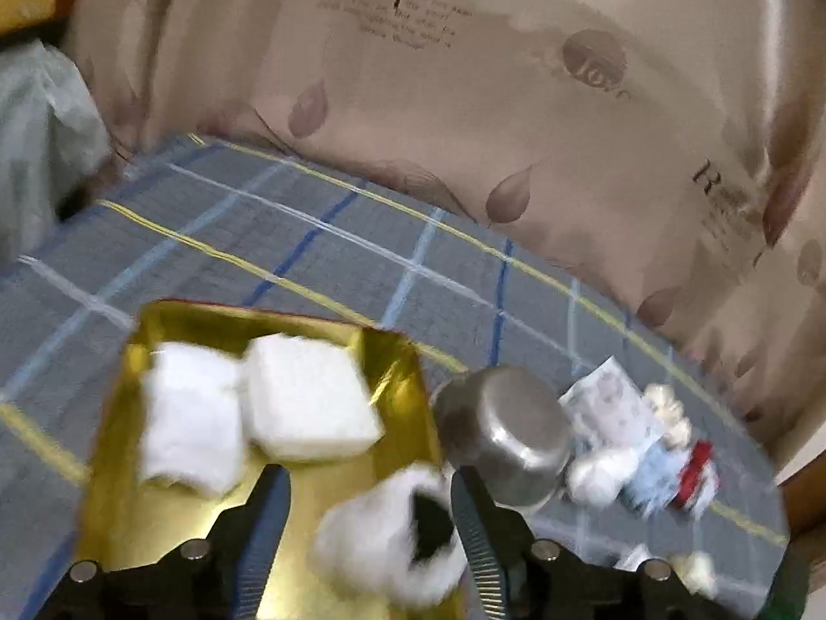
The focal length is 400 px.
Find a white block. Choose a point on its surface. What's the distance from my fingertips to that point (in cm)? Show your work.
Where the fingertips would meet: at (367, 469), depth ≈ 13.1 cm
White block: at (310, 409), depth ≈ 21.4 cm
Forward = object depth − fingertip depth = 21.4 − 13.1 = 8.3 cm
Right of the fingertips ≈ -3.2 cm
Down from the fingertips ≈ -1.2 cm
Straight-line distance = √(forward² + right² + down²) = √(8.3² + (-3.2)² + (-1.2)²) = 9.0 cm
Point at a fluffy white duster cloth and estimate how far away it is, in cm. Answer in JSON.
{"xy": [392, 542], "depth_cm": 16.1}
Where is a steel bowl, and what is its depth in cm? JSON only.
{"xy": [502, 423], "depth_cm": 24.9}
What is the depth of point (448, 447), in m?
0.26
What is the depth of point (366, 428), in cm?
22.9
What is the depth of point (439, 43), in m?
0.34
